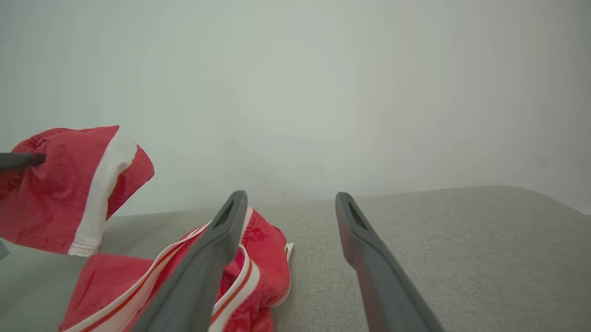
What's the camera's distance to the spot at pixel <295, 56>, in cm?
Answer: Depth: 56 cm.
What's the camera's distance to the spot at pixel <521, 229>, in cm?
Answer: Depth: 28 cm.
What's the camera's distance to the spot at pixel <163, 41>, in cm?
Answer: Depth: 57 cm.
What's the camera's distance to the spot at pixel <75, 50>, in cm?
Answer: Depth: 59 cm.
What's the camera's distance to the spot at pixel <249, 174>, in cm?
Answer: Depth: 69 cm.
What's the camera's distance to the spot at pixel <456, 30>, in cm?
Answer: Depth: 50 cm.
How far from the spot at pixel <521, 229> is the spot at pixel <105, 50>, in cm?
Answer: Approximately 94 cm.
